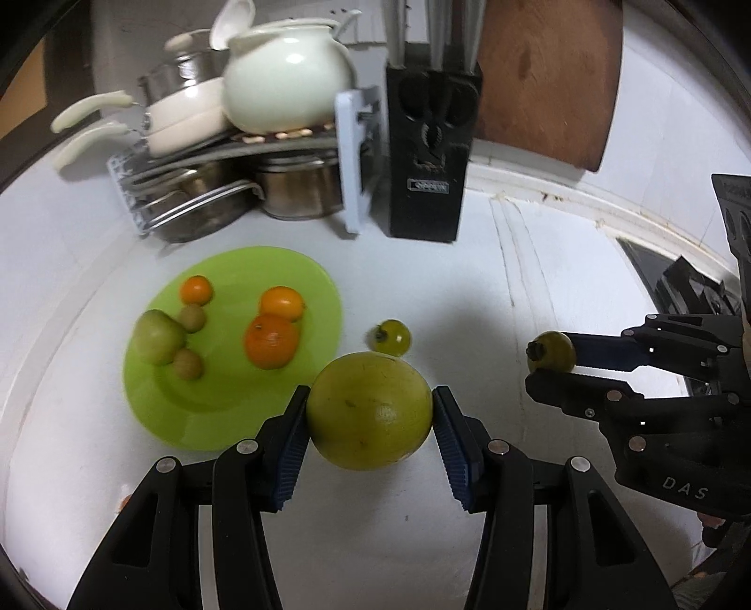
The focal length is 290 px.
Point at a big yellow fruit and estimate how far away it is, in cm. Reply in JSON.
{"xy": [369, 411], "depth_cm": 9.2}
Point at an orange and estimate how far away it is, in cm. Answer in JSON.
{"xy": [272, 337], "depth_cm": 19.6}
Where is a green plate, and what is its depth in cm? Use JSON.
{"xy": [217, 409], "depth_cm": 18.7}
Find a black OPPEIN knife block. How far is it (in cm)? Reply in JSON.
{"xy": [431, 106], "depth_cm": 20.0}
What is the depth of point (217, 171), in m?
0.306
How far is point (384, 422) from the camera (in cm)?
9.2
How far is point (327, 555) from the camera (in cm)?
13.0
